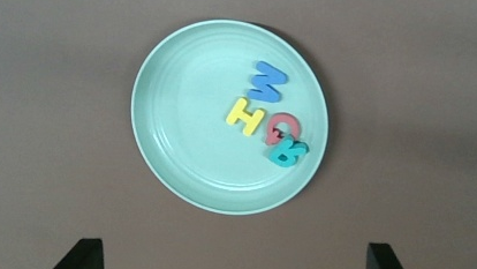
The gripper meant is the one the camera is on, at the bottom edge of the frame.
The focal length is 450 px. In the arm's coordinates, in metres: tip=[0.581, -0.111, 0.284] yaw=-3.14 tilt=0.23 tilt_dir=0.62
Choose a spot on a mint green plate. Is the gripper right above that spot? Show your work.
Mint green plate: at (192, 79)
Spot straight below the gripper: (307, 96)
Gap right in the picture ≈ -0.118 m
Gap up in the picture ≈ 0.015 m
Picture right, in the arm's axes = (cos(yaw), sin(yaw)) = (cos(-3.14), sin(-3.14)) = (-1.000, -0.002)
Picture up, in the arm's axes = (-sin(yaw), cos(yaw)) = (0.002, -1.000)
Move = gap right × picture right + gap up × picture up = -0.118 × (-1.000, -0.002) + 0.015 × (0.002, -1.000) = (0.118, -0.015) m
Goal = tip + move = (0.581, -0.111) + (0.118, -0.015) = (0.699, -0.126) m
Length of the move = √(0.118² + (-0.015)²) = 0.119 m
Lined up (within 0.02 m)? 0.119 ≥ 0.02, so no
